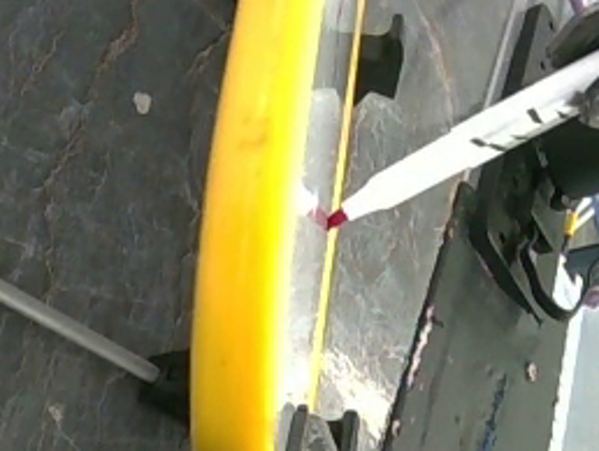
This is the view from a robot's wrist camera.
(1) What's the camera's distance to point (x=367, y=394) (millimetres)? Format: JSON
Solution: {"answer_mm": 331}
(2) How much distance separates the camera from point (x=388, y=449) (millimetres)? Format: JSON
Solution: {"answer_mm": 334}
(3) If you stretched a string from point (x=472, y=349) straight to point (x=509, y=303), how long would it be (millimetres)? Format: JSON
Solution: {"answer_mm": 50}
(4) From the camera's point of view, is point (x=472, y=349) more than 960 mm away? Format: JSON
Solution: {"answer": false}
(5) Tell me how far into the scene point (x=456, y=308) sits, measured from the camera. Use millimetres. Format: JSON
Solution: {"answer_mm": 399}
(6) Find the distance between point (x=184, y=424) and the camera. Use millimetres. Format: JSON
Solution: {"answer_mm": 253}
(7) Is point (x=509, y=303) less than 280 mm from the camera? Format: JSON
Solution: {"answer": false}
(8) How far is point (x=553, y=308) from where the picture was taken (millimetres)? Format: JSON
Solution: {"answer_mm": 462}
